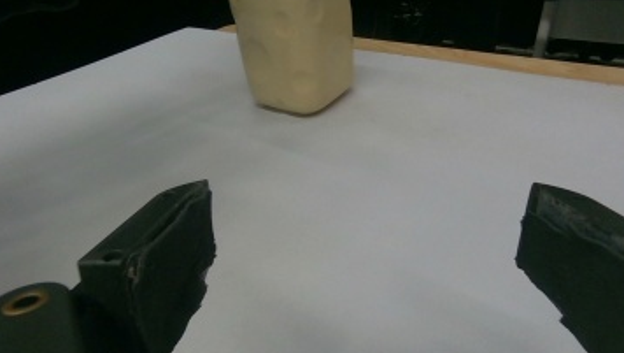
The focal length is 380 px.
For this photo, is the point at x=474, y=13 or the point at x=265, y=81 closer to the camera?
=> the point at x=265, y=81
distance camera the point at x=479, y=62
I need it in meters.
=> approx. 0.453 m
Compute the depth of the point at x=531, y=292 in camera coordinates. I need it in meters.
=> approx. 0.175 m
